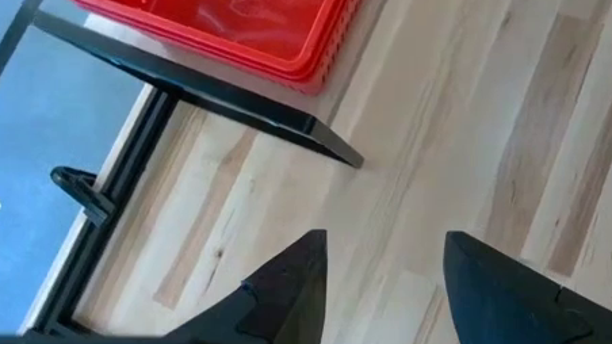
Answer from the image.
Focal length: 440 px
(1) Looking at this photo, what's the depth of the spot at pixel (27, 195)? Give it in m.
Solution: 1.544m
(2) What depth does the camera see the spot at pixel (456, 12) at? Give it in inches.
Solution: 16.6in
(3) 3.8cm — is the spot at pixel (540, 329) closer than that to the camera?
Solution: no
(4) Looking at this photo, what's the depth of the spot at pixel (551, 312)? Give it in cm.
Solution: 6.2cm
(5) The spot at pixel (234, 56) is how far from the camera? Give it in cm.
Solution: 22.7cm
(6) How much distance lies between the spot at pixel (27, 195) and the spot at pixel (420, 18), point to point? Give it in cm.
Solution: 153.3cm
